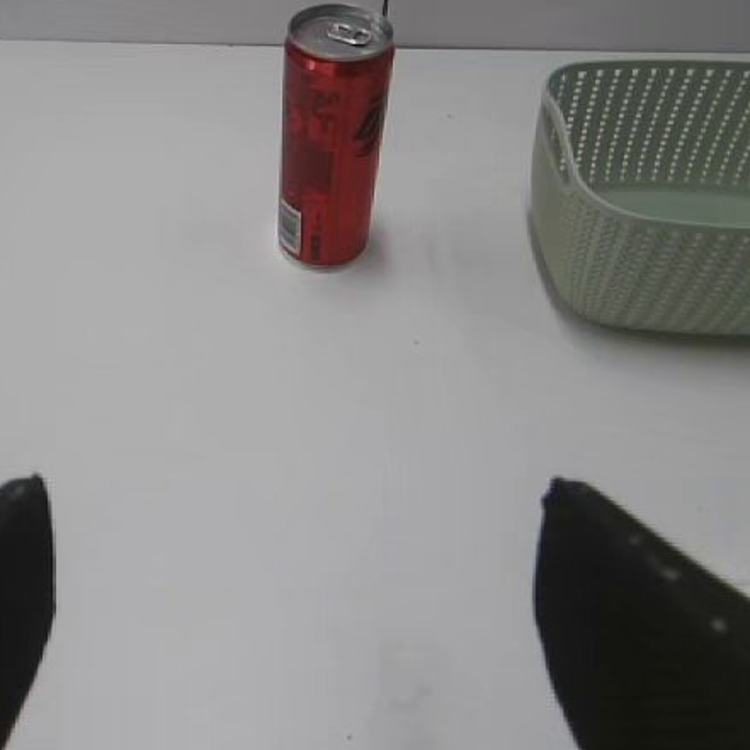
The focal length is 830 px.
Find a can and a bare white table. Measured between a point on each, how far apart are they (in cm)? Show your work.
Can: at (334, 136), depth ≈ 44.2 cm
Bare white table: at (123, 376), depth ≈ 45.4 cm
Difference in the image plane ≈ 17.1 cm
Depth difference = 45.4 - 44.2 = 1.2 cm
Straight-line distance = √(difference in the image plane² + depth difference²) = √(17.1² + 1.2²) = 17.1 cm
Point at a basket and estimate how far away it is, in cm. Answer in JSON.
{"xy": [682, 196], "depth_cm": 55.4}
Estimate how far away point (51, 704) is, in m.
0.337
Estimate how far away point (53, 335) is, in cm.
47.6
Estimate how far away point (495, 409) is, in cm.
44.0
